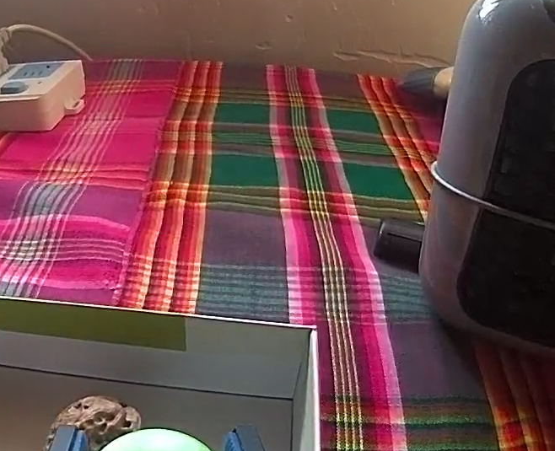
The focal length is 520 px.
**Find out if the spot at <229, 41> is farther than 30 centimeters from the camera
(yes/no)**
Yes

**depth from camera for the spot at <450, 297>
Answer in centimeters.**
Around 18.5 centimeters

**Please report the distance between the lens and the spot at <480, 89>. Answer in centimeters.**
Around 15.1 centimeters

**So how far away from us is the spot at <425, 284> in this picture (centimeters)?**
Around 19.9 centimeters

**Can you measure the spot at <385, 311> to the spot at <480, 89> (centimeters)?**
Around 9.6 centimeters

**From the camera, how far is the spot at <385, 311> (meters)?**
Around 0.205 meters

